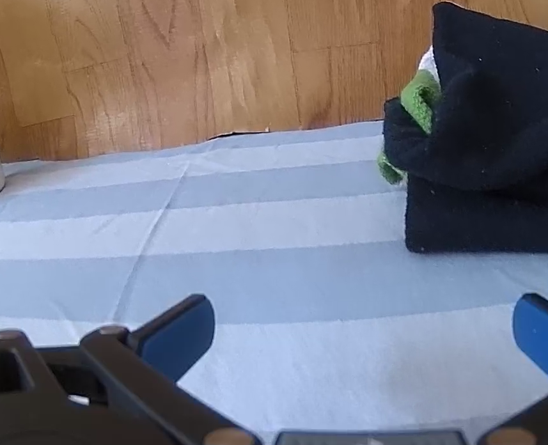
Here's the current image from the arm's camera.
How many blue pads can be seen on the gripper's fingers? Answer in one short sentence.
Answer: There are two blue pads visible.
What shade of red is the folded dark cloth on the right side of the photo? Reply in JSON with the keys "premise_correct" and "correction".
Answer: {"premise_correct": false, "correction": "The folded cloth on the right is black or very dark navy, not red."}
How far does point 279,305 lie from the point of view of this shot?
Answer: 23.1 centimeters.
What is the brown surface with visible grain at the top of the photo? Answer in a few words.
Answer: Wood, like a wooden floor
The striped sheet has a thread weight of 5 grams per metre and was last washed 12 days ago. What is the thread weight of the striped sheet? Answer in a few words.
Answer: 5 grams per metre
